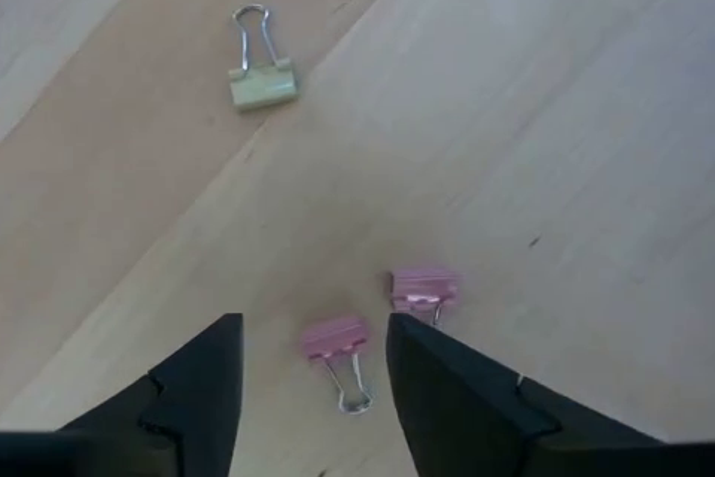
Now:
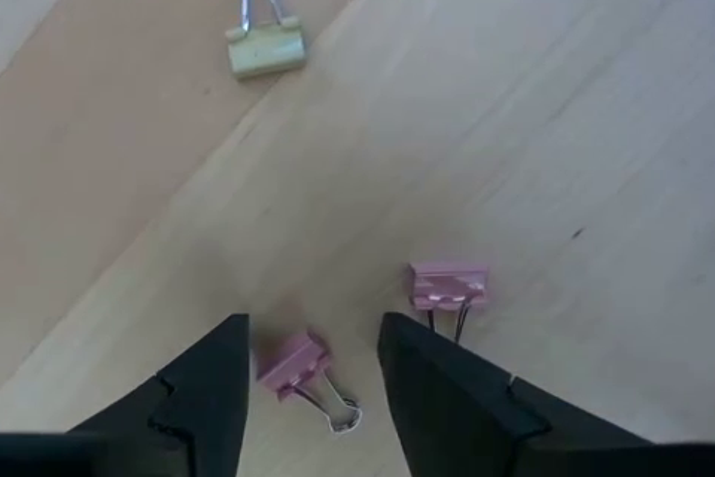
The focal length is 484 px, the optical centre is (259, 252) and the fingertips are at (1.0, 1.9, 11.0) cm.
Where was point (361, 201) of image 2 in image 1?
[346, 218]
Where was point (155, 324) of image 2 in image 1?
[167, 324]
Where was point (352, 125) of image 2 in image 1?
[339, 150]
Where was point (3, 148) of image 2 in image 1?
[32, 174]
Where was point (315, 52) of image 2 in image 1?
[306, 87]
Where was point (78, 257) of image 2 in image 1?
[97, 268]
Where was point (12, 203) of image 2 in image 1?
[39, 222]
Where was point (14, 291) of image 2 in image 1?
[39, 299]
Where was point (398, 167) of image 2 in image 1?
[375, 189]
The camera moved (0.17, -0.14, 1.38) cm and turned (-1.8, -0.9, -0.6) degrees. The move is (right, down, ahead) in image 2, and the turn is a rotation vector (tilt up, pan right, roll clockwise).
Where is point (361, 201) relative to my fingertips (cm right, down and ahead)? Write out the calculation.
Same point in image 1: (346, 218)
Lens distortion: small
Corrected for the turn = (346, 218) rotated by (1.8, 0.9, 0.6) degrees = (355, 204)
Shift in x = 355 - 361 = -6 px, too small to triangulate
Depth: about 9.4 cm
Right of the camera = (x - centre x) * depth / focal length = (361 - 259) * 9.4 / 484 = 2.0 cm
Down from the camera = (y - centre y) * depth / focal length = (201 - 252) * 9.4 / 484 = -1.0 cm
Offset = (right, down, depth) - fingertips = (2.0, -1.0, 9.4) - (1.0, 1.9, 11.0) = (1.0, -2.9, -1.6) cm
Would closing now pinch that exact spot? no
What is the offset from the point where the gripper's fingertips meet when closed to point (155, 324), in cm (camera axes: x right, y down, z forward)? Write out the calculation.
Same point in image 1: (167, 324)
Lens distortion: small
Corrected for the turn = (167, 324) rotated by (1.8, 0.9, 0.6) degrees = (175, 307)
Shift in x = 175 - 155 = 20 px
Pixels from centre = 175 - 259 = -84 px
Depth = (focal length * move right - pixels from centre * move ahead) / shift = (484 * 0.17 - (-84) * 1.38) / 20 = (82.28 - (-115.92)) / 20 = 198.2 / 20 = 9.9 cm
Right of the camera = (x - centre x) * depth / focal length = (155 - 259) * 9.9 / 484 = -2.1 cm
Down from the camera = (y - centre y) * depth / focal length = (324 - 252) * 9.9 / 484 = 1.5 cm
Offset = (right, down, depth) - fingertips = (-2.1, 1.5, 9.9) - (1.0, 1.9, 11.0) = (-3.1, -0.4, -1.1) cm
Would closing now pinch that exact spot? maybe
